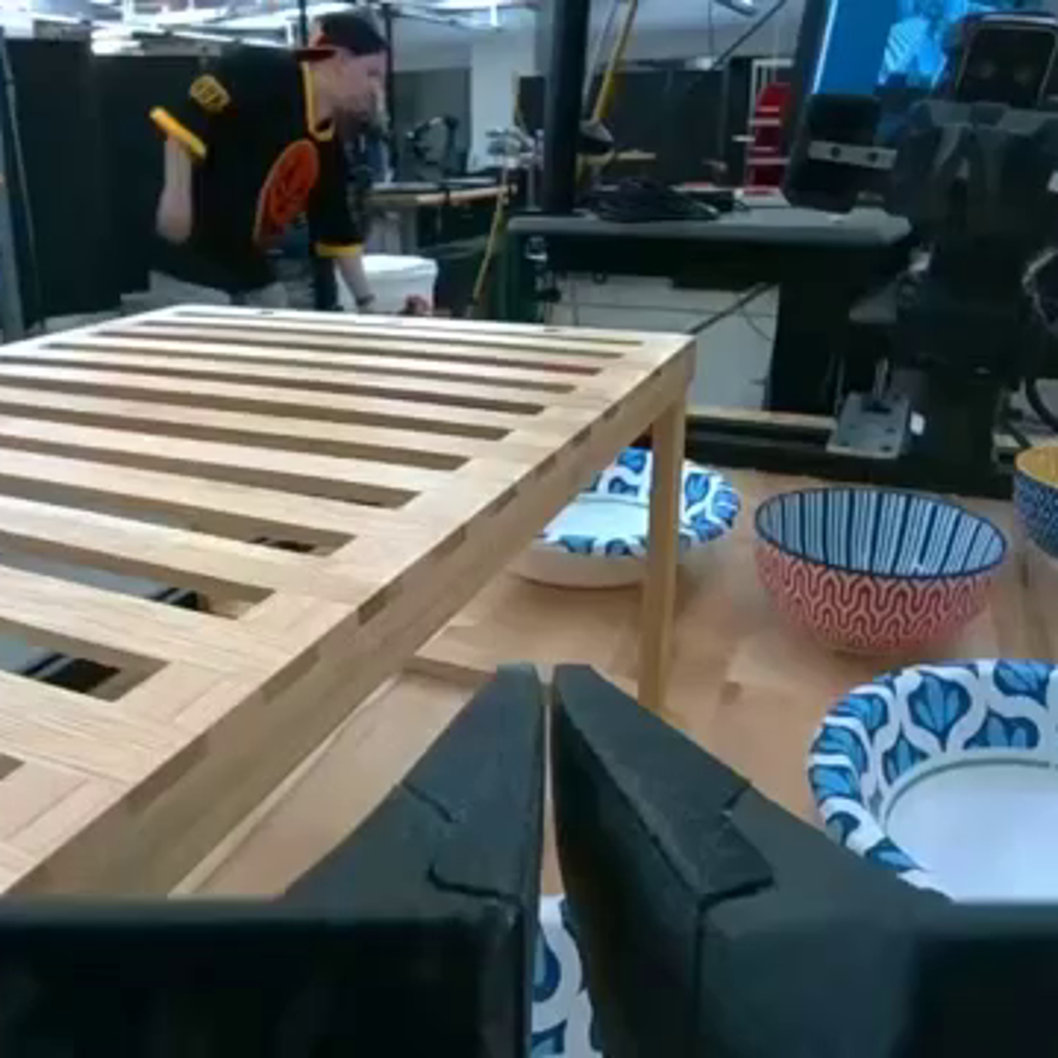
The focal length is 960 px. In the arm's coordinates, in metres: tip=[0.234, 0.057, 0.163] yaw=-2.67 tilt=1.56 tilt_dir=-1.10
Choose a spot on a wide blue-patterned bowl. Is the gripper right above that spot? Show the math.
Wide blue-patterned bowl: at (1033, 780)
Spot straight below the gripper: (542, 793)
Offset right in the picture ≈ 0.210 m
Offset up in the picture ≈ 0.211 m
Picture right, in the arm's axes = (cos(yaw), sin(yaw)) = (cos(-2.67), sin(-2.67)) = (-0.891, -0.454)
Picture up, in the arm's axes = (-sin(yaw), cos(yaw)) = (0.454, -0.891)
Move = offset right × picture right + offset up × picture up = 0.210 × (-0.891, -0.454) + 0.211 × (0.454, -0.891) = (-0.091, -0.283) m
New position = tip + move = (0.234, 0.057) + (-0.091, -0.283) = (0.143, -0.226) m
Length of the move = √((-0.091)² + (-0.283)²) = 0.297 m
Lined up (within 0.02 m)? 0.297 ≥ 0.02, so no
